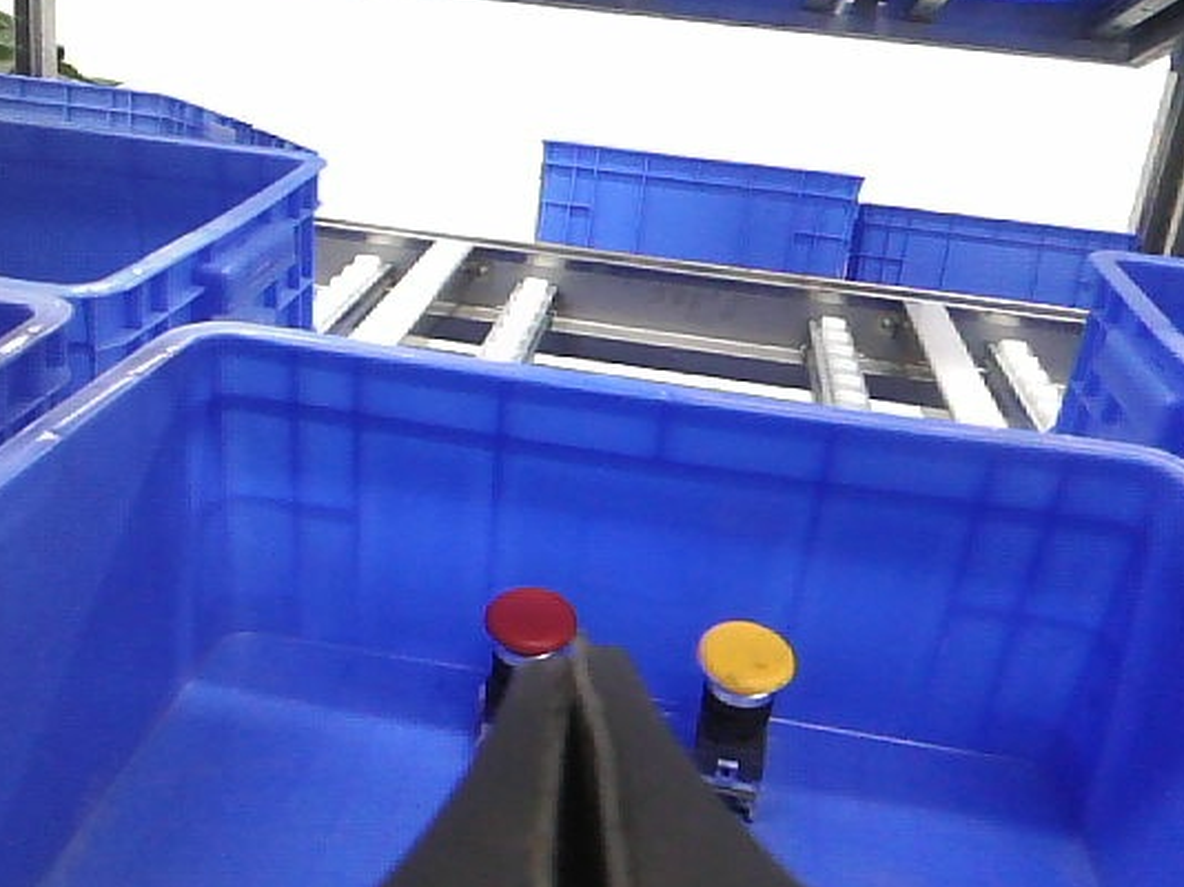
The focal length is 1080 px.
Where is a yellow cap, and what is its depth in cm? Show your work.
Location: (748, 657)
Opposite edges: (699, 658), (794, 658)
Size in the image = 794 - 699 = 95 px
Actual size ≈ 3.7 cm
Depth = focal length × actual size / size in the image = 1080 × 3.7 / 95 = 42.1 cm
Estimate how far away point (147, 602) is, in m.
0.442
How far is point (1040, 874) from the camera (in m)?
0.428
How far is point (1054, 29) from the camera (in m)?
1.396
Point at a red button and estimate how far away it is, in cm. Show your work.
Location: (531, 619)
Opposite edges: (486, 623), (577, 623)
Size in the image = 577 - 486 = 91 px
Actual size ≈ 3.6 cm
Depth = focal length × actual size / size in the image = 1080 × 3.6 / 91 = 42.7 cm
